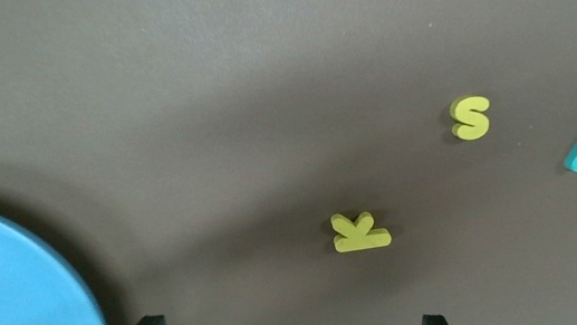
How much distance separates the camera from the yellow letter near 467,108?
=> About 243 mm.
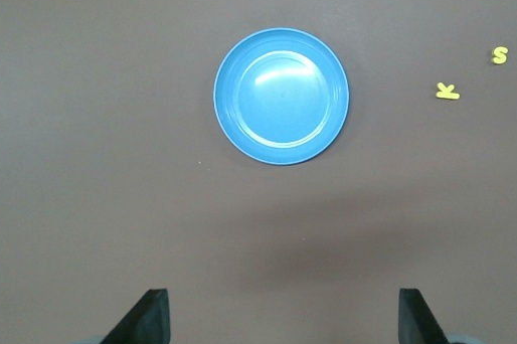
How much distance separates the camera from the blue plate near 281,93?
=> About 583 mm.
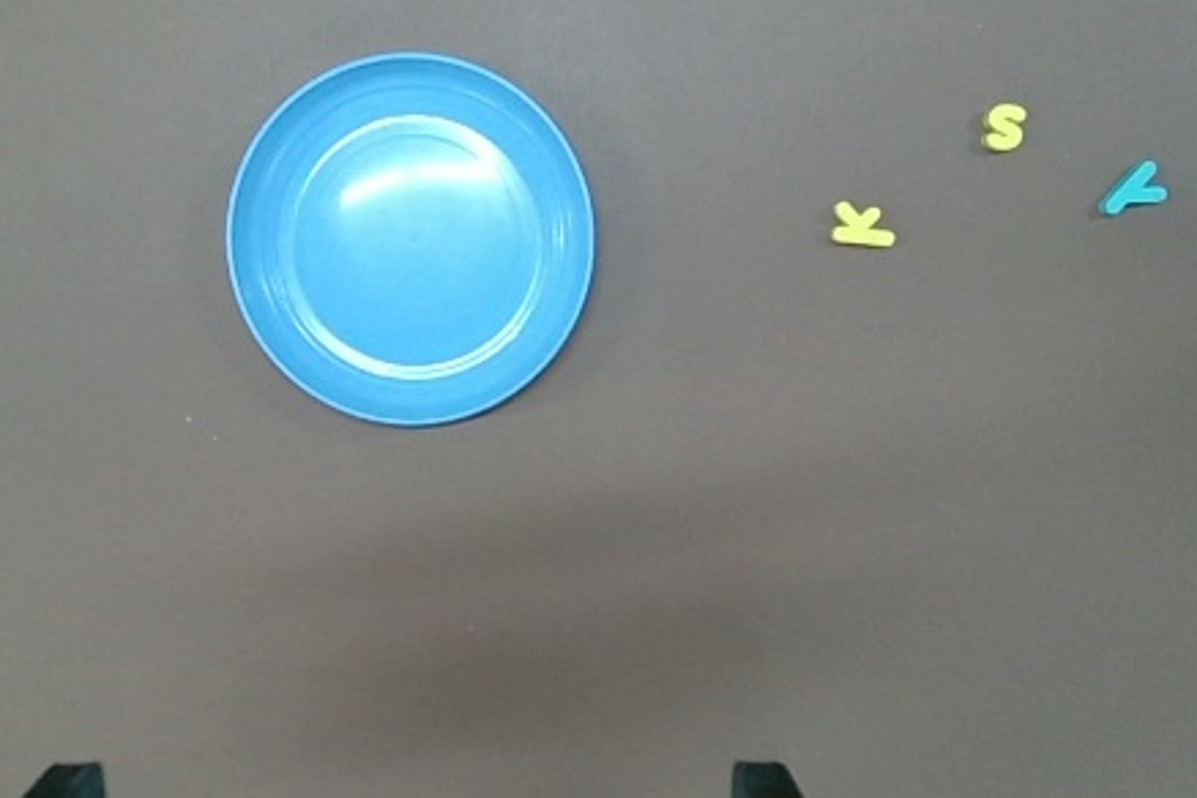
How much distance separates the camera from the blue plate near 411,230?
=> About 582 mm.
